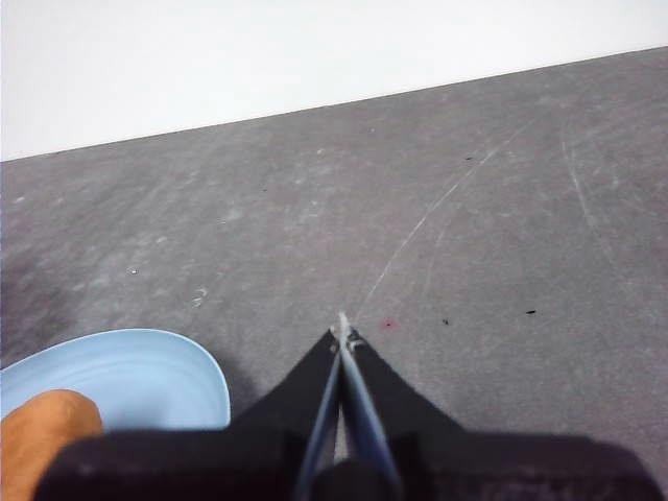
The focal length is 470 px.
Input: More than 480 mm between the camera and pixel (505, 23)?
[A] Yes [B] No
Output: A
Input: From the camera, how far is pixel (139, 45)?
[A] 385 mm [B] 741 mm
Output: B
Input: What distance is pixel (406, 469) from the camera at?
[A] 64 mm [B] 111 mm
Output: A
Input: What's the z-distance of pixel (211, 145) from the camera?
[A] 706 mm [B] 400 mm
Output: A
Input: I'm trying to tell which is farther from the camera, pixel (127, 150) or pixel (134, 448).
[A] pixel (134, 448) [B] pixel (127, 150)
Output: B
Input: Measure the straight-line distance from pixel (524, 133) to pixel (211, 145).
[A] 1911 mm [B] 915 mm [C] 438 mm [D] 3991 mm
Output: C
